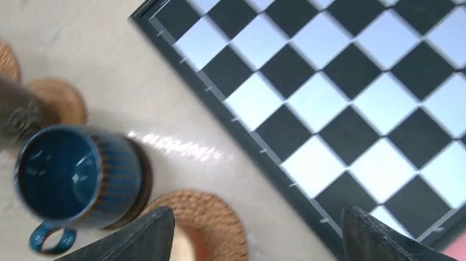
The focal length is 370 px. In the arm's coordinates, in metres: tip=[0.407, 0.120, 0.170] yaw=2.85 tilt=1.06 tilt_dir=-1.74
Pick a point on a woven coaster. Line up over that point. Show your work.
Woven coaster: at (203, 211)
Going straight down, the gripper lands at: (298, 223)
Gap right in the image ≈ -0.079 m
Gap up in the image ≈ 0.010 m
Image right, in the arm's axes = (cos(yaw), sin(yaw)) = (cos(2.85), sin(2.85)) = (-0.958, 0.287)
Image up, in the arm's axes = (-sin(yaw), cos(yaw)) = (-0.287, -0.958)
Move = gap right × image right + gap up × image up = -0.079 × (-0.958, 0.287) + 0.010 × (-0.287, -0.958) = (0.073, -0.032) m
Goal = tip + move = (0.407, 0.120) + (0.073, -0.032) = (0.480, 0.088) m
Distance to move = √(0.073² + (-0.032)²) = 0.080 m
Lined up to begin with (within 0.02 m)? 0.080 ≥ 0.02, so no
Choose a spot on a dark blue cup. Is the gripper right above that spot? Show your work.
Dark blue cup: at (78, 179)
Going straight down, the gripper lands at: (298, 223)
Gap right in the image ≈ -0.194 m
Gap up in the image ≈ 0.039 m
Image right, in the arm's axes = (cos(yaw), sin(yaw)) = (cos(2.85), sin(2.85)) = (-0.958, 0.287)
Image up, in the arm's axes = (-sin(yaw), cos(yaw)) = (-0.287, -0.958)
Move = gap right × image right + gap up × image up = -0.194 × (-0.958, 0.287) + 0.039 × (-0.287, -0.958) = (0.175, -0.093) m
Goal = tip + move = (0.407, 0.120) + (0.175, -0.093) = (0.582, 0.027) m
Distance to move = √(0.175² + (-0.093)²) = 0.198 m
Lined up (within 0.02 m)? 0.198 ≥ 0.02, so no
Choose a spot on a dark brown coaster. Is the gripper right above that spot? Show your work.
Dark brown coaster: at (139, 205)
Going straight down, the gripper lands at: (298, 223)
Gap right in the image ≈ -0.136 m
Gap up in the image ≈ 0.015 m
Image right, in the arm's axes = (cos(yaw), sin(yaw)) = (cos(2.85), sin(2.85)) = (-0.958, 0.287)
Image up, in the arm's axes = (-sin(yaw), cos(yaw)) = (-0.287, -0.958)
Move = gap right × image right + gap up × image up = -0.136 × (-0.958, 0.287) + 0.015 × (-0.287, -0.958) = (0.126, -0.053) m
Goal = tip + move = (0.407, 0.120) + (0.126, -0.053) = (0.533, 0.067) m
Distance to move = √(0.126² + (-0.053)²) = 0.137 m
Lined up (within 0.02 m)? 0.137 ≥ 0.02, so no
